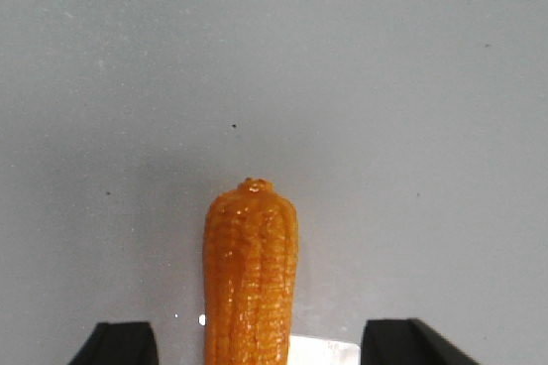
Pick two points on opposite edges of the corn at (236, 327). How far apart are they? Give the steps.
Real size ~ 3.7 cm
Edge pixels: (206, 327), (289, 327)
Size in the image = 289 - 206 = 83 px
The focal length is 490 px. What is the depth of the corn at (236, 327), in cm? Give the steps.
Distance = focal length * real size / size in the image = 490 * 3.7 / 83 = 21.8 cm
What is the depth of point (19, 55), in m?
0.246
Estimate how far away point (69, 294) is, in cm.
24.7
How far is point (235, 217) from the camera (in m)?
0.209
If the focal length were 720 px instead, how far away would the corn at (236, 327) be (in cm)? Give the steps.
Distance = focal length * real size / size in the image = 720 * 3.7 / 83 = 32.1 cm
